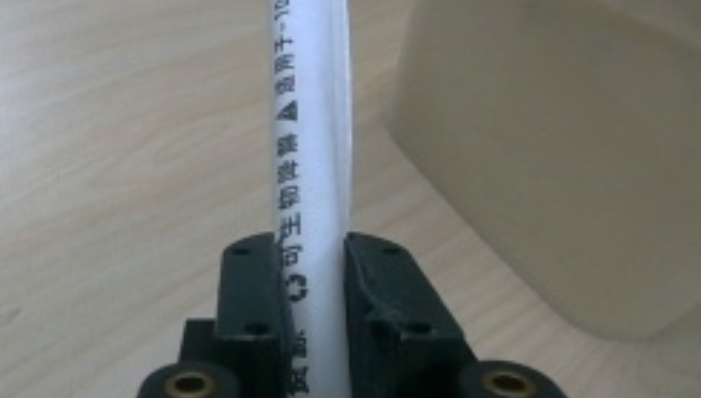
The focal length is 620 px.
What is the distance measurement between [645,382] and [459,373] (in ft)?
0.586

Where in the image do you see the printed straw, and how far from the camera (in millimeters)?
(307, 75), 124 millimeters

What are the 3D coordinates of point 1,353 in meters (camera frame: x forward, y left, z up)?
(0.184, 0.112, -0.050)

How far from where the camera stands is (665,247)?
0.197 meters

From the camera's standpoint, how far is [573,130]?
19.8 centimetres

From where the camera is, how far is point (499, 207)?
23.7 cm

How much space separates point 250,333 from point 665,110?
0.139 m

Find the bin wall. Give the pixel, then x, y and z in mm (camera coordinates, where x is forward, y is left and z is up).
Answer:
[659, 118], at (176, -79, 20)

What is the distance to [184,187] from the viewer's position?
0.239 m

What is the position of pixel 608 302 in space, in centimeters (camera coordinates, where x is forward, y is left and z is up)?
(22.0, -8.5, -3.5)

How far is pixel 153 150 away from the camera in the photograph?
248mm

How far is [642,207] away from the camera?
19.3 cm

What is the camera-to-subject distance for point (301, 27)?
0.433ft

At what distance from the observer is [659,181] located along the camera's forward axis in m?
0.186

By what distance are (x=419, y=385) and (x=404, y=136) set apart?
197 mm

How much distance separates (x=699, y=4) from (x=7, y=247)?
0.706ft

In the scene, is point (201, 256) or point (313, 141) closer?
point (313, 141)

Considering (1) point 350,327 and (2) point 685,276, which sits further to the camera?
(2) point 685,276

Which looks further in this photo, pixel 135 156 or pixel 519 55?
pixel 135 156
